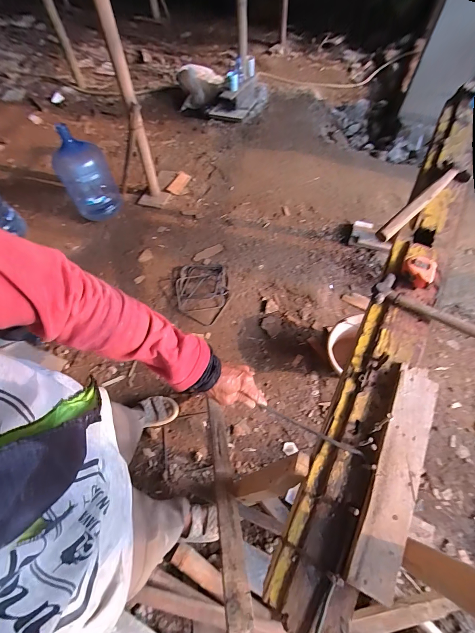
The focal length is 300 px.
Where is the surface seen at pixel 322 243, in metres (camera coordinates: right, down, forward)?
(0.483, -0.416, 1.716)

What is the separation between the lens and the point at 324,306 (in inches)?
59.87

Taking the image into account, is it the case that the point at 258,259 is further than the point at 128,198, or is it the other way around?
the point at 128,198

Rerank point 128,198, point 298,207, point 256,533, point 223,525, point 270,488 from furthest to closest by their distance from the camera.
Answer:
point 128,198
point 298,207
point 256,533
point 223,525
point 270,488

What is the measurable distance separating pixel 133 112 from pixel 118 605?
1.980 m

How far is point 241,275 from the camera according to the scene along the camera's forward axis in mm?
1626

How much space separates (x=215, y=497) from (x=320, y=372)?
72.7 cm

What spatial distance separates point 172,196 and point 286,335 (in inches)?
54.24

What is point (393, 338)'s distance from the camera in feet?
1.876

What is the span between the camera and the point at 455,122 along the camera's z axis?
90.0 cm

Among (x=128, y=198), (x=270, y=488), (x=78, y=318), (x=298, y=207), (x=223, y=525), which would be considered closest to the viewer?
(x=78, y=318)

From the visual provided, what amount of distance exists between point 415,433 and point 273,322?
1.042 meters

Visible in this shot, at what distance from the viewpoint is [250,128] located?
229.6 cm

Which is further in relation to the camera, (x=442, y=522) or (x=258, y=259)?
(x=258, y=259)

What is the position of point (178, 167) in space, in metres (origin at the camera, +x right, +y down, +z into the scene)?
(-0.475, -1.195, 2.426)

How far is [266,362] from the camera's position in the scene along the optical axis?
56.56 inches

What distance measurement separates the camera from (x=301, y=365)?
56.00 inches

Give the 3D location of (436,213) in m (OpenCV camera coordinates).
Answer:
(0.477, -0.247, 0.726)

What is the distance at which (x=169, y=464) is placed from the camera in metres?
1.256

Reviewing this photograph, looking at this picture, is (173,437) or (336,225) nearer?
(173,437)

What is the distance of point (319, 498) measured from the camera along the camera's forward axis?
1.507ft

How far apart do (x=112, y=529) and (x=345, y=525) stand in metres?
0.326

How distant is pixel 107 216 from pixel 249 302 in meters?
1.249
